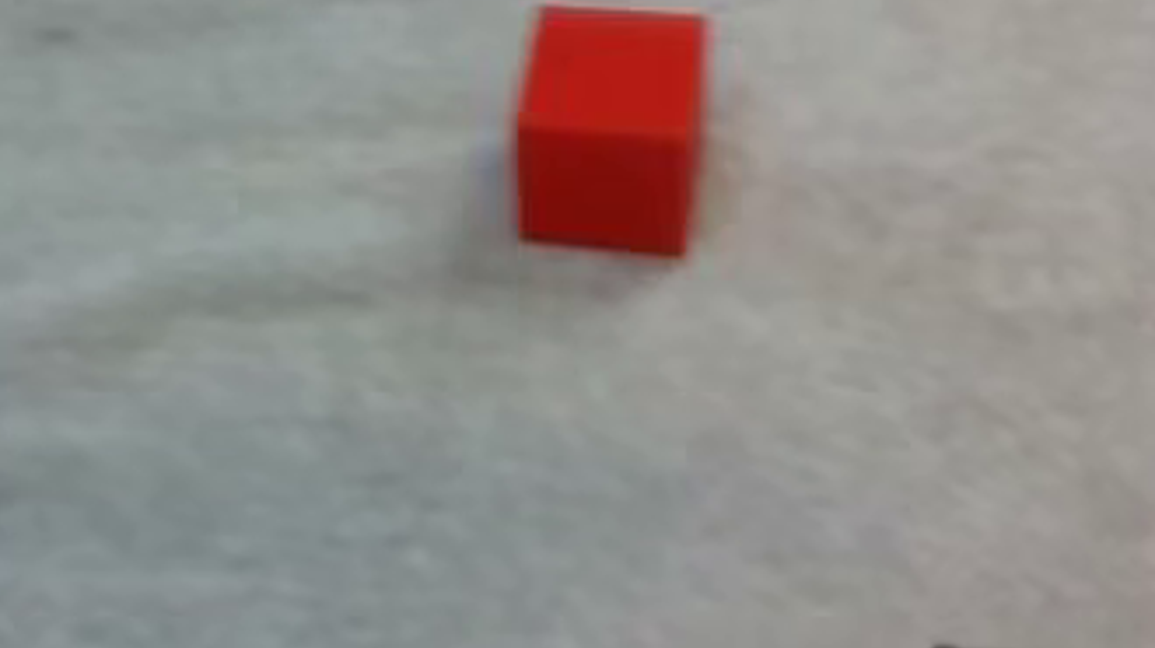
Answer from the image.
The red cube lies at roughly 47cm from the camera.
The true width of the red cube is 4cm.
